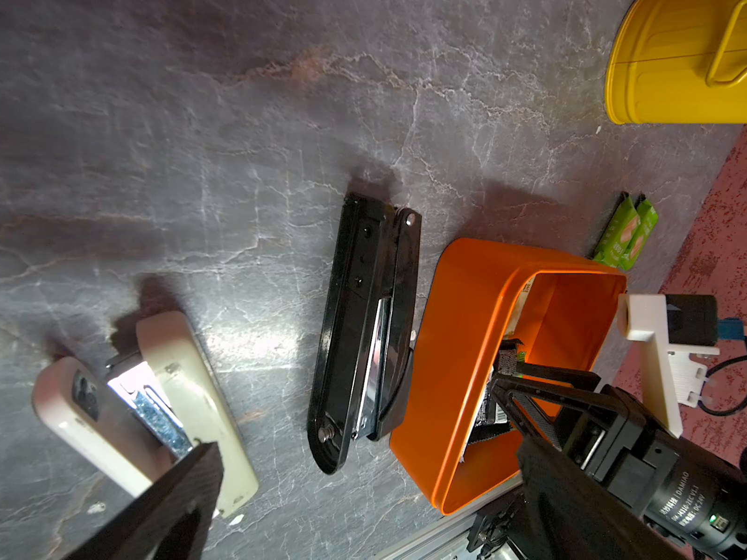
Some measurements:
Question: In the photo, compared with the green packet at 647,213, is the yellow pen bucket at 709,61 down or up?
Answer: Up.

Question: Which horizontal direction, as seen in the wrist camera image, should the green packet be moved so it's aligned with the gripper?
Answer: Left.

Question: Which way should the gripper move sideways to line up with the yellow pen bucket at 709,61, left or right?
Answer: Right.

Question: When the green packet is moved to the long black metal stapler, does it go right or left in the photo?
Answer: Left.

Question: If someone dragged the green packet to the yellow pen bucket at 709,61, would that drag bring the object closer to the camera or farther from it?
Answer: Closer.

